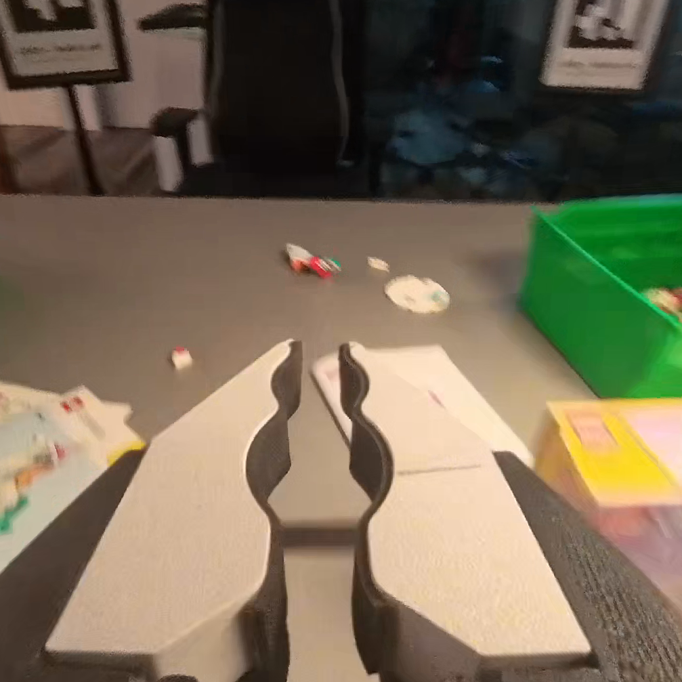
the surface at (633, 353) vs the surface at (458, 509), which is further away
the surface at (633, 353)

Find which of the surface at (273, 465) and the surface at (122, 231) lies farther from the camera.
the surface at (122, 231)

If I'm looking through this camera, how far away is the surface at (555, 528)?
~7.9 cm

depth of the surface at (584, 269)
~46.2 cm

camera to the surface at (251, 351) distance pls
~50.0 cm

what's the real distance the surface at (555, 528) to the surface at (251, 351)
~43.7 cm

